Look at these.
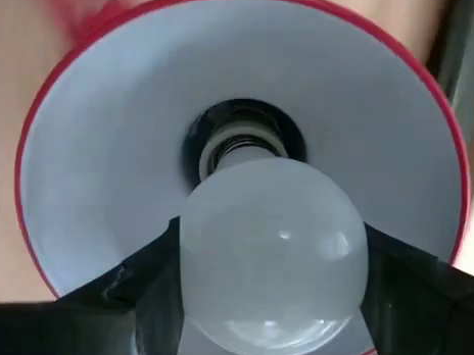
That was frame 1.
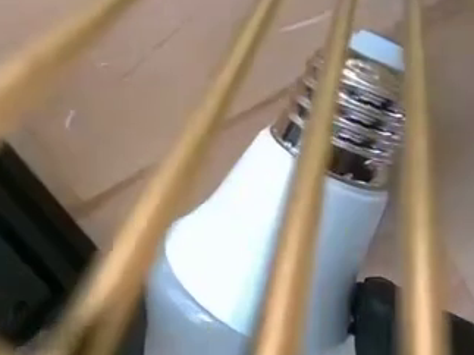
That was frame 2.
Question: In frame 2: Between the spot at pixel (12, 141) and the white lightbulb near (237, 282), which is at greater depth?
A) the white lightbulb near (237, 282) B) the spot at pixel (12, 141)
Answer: B

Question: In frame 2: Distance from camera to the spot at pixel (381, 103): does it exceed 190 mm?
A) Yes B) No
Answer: B

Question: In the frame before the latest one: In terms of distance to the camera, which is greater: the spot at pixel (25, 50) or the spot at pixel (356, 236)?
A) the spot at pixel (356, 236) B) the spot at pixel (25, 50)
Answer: B

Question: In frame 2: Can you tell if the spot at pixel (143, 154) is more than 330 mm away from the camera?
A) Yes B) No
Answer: B

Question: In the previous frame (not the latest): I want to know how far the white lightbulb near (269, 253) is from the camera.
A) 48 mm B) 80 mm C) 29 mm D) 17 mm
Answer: B

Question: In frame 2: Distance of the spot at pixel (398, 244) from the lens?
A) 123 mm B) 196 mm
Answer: A

